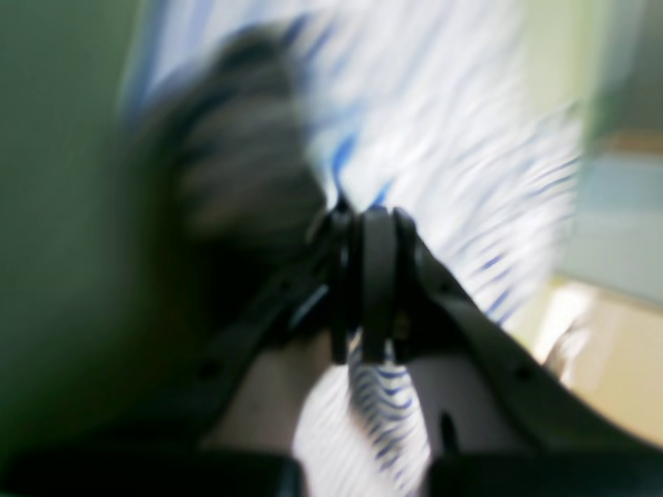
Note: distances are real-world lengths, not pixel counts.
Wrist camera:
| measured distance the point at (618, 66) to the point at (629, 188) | 199 mm |
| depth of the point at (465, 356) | 67 mm |
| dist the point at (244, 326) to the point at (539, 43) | 362 mm |
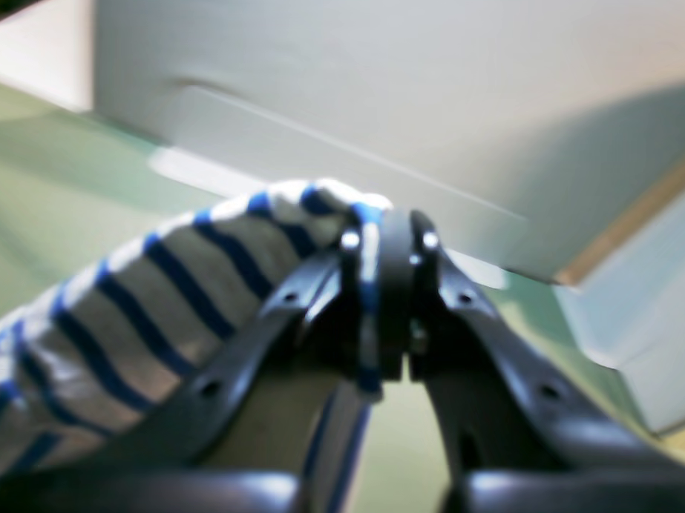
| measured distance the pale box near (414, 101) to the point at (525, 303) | 345 mm |
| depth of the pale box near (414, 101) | 492 mm |
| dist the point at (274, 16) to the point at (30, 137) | 306 mm |
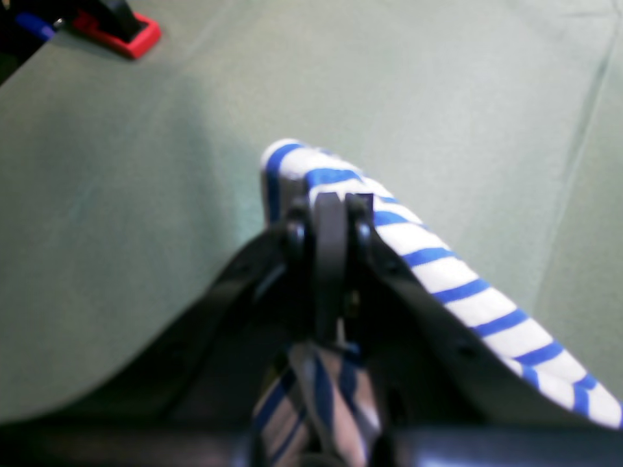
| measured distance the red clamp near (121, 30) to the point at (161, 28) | 30 mm |
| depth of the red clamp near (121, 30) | 226 mm |
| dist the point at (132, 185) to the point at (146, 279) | 57 mm |
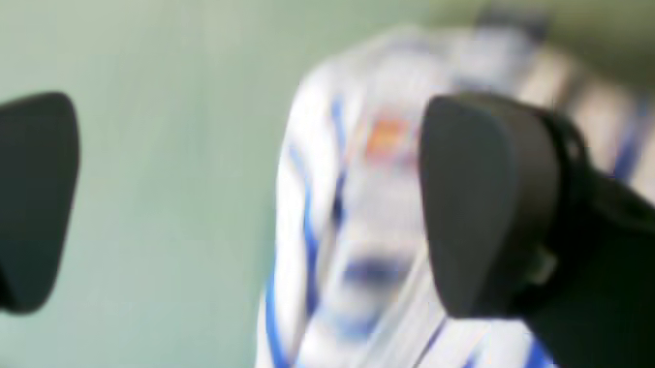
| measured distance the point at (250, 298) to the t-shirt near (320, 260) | 33 mm |
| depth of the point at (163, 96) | 216 mm |
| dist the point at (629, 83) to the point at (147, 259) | 187 mm |
